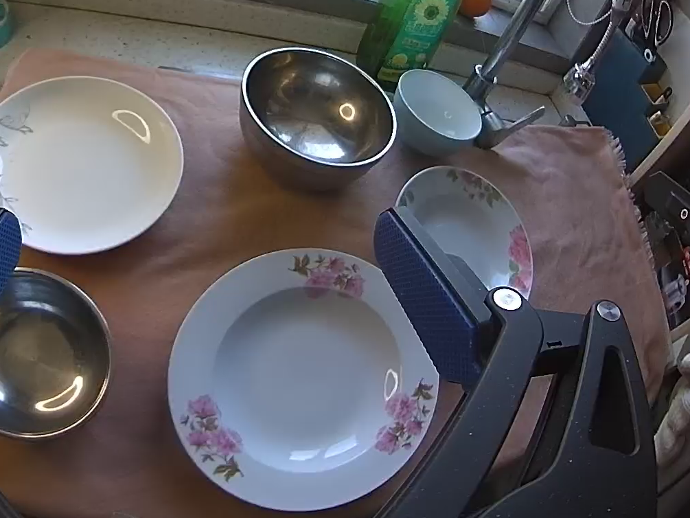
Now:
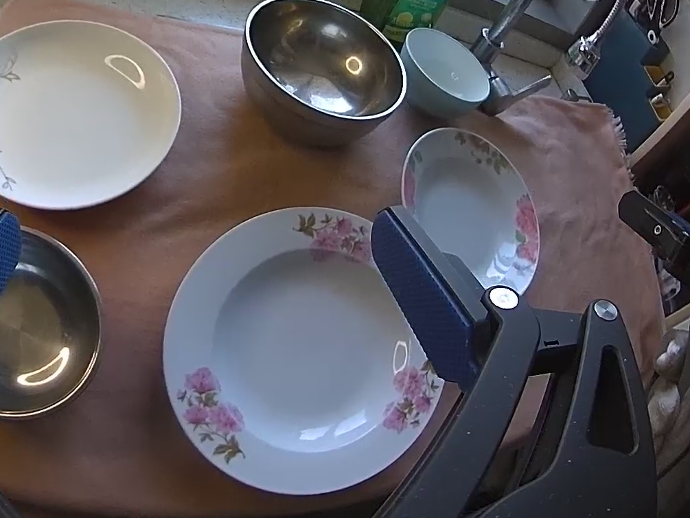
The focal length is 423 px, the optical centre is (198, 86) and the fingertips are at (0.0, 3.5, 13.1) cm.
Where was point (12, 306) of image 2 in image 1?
[28, 340]
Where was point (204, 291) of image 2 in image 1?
[207, 325]
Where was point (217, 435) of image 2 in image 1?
[217, 456]
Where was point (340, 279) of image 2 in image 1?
[333, 314]
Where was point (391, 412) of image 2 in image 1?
[383, 435]
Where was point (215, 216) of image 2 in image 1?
[217, 258]
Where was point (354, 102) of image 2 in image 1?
[347, 148]
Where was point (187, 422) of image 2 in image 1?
[189, 444]
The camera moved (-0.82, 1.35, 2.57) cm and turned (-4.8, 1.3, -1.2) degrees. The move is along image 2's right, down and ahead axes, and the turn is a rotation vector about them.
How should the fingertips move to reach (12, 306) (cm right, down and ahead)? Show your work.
Same point in image 1: (28, 340)
Lens distortion: too large to triangulate
Estimated depth: about 21.5 cm
Right of the camera: about -11.4 cm
Down from the camera: about 13.4 cm
Offset = (right, down, depth) - fingertips = (-11.4, 13.4, 21.5) - (0.0, 3.5, 13.1) = (-11.4, 9.9, 8.4) cm
Is that point where the fingertips would close? no
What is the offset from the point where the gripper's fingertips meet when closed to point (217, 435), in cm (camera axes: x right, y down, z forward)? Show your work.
Same point in image 1: (217, 456)
Lens distortion: too large to triangulate
Estimated depth: about 18.0 cm
Right of the camera: about 1.1 cm
Down from the camera: about 19.8 cm
Offset = (right, down, depth) - fingertips = (1.1, 19.8, 18.0) - (0.0, 3.5, 13.1) = (1.1, 16.3, 4.9) cm
Is that point where the fingertips would close? no
